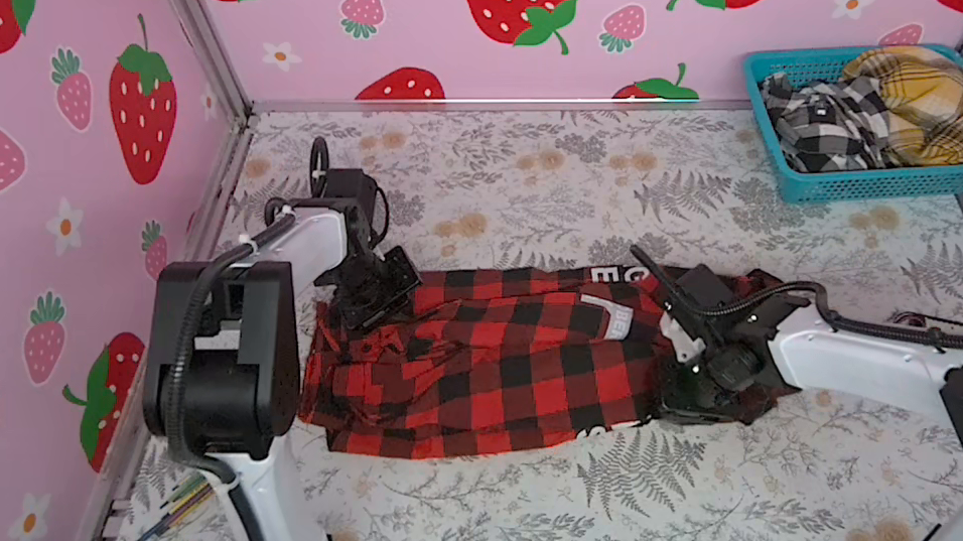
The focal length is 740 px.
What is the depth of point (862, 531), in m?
0.819
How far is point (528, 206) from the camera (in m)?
1.106
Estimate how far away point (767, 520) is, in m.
0.827
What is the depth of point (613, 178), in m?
1.140
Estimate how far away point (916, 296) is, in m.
1.008
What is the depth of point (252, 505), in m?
0.568
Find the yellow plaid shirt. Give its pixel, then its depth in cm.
(932, 107), 108.8 cm
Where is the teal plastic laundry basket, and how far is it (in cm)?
(842, 122), 108.6 cm
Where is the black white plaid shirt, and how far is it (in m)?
(822, 126), 1.069 m
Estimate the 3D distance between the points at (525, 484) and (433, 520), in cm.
11.0
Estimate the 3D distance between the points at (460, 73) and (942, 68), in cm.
75.2
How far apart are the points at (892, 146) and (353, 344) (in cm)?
82.4
